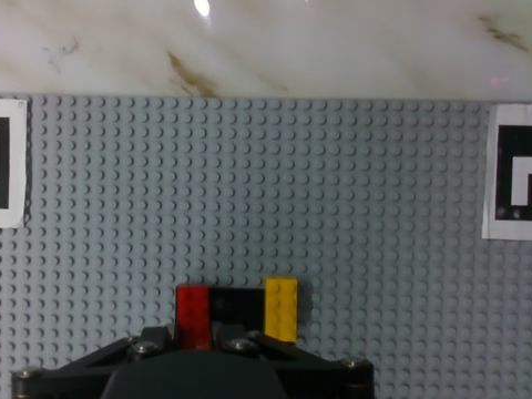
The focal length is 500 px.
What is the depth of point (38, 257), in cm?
27.6
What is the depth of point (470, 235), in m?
0.267
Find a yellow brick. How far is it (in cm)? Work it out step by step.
Pixel: (280, 286)
Edges: (264, 308), (296, 309)
Apparent span = √((296 − 264)² + (309 − 308)²) = 32 px
Real span ≈ 1.6 cm
Distance from the camera = focal length × real span ÷ apparent span = 500 × 1.6 ÷ 32 = 25.0 cm
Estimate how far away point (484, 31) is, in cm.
26.6
